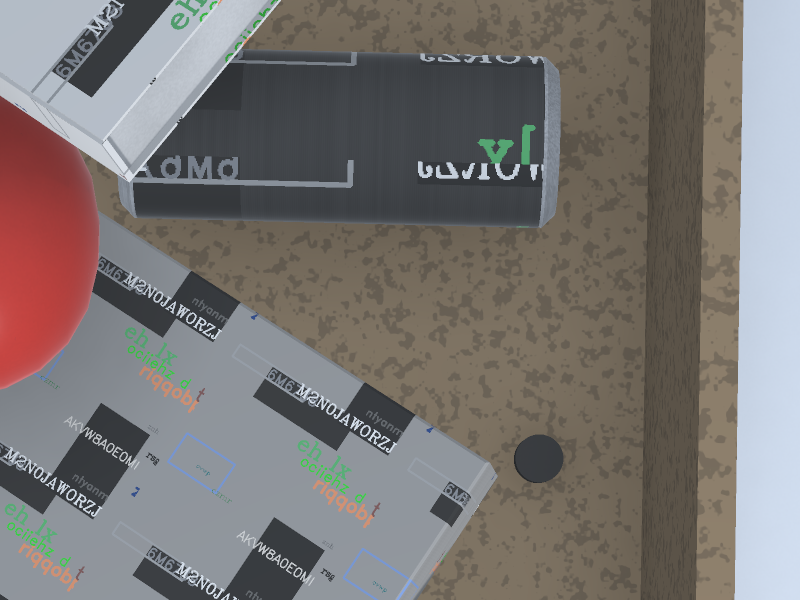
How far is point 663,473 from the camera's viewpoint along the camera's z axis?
2.822 feet

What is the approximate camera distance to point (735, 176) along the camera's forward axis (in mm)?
770

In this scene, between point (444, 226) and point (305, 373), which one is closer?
point (305, 373)

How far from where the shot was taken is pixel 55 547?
0.800 metres

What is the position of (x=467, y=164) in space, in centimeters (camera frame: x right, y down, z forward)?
(2.0, -4.1, 88.7)

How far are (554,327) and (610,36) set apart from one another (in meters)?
0.095

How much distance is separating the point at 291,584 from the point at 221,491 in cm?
3.2

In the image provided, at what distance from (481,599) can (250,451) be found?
15.4cm

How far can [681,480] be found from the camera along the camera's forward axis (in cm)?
80.7

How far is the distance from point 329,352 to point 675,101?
151 mm

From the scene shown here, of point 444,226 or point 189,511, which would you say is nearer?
point 189,511

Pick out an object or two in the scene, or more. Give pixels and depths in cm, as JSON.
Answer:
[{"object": "can", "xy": [363, 142], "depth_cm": 88.6}]

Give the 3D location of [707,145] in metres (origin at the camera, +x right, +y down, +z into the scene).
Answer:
(0.081, -0.040, 0.771)

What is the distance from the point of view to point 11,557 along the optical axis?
0.801 m

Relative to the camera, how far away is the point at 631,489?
93.0 centimetres

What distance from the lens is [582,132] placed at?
940 millimetres

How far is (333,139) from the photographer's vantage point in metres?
0.886
